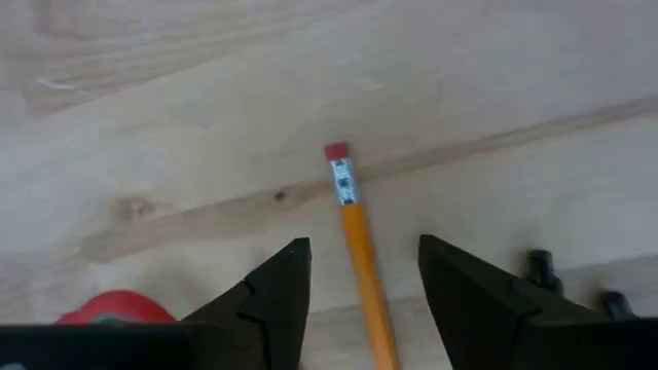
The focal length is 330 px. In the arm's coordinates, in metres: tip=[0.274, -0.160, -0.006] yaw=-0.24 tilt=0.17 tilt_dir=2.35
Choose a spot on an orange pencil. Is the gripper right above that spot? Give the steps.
Orange pencil: pixel (355, 221)
Going straight down, the gripper lands at: (362, 246)
Offset right in the image: about -0.002 m
Offset up in the image: about 0.010 m
Image right, in the arm's axes = (cos(yaw), sin(yaw)) = (cos(-0.24), sin(-0.24)) = (0.971, -0.238)
Image up, in the arm's axes = (-sin(yaw), cos(yaw)) = (0.238, 0.971)
Move = offset right * image right + offset up * image up = -0.002 * (0.971, -0.238) + 0.010 * (0.238, 0.971) = (0.000, 0.010) m
New position = tip + move = (0.274, -0.160) + (0.000, 0.010) = (0.274, -0.150) m
Length of the move = sqrt(0.000^2 + 0.010^2) = 0.010 m
Lined up (within 0.02 m)? 0.010 < 0.02, so yes
